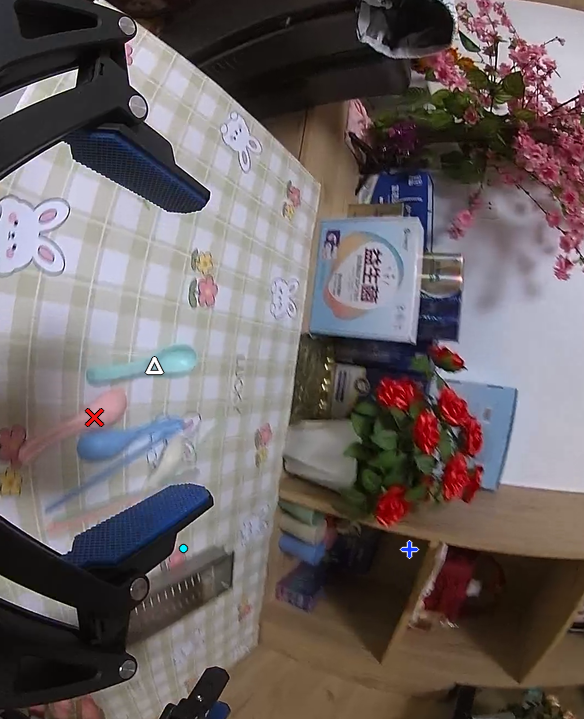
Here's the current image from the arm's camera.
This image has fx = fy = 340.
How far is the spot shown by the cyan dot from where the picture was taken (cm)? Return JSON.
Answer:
{"answer_cm": 45.3}
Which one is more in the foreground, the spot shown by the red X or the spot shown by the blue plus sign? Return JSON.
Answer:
{"answer": "spot shown by the red X"}
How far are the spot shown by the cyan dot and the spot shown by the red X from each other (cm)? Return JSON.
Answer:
{"answer_cm": 28.1}
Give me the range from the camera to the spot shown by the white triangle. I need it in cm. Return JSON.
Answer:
{"answer_cm": 38.3}
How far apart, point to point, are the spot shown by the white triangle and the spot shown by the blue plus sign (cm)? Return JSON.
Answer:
{"answer_cm": 91.6}
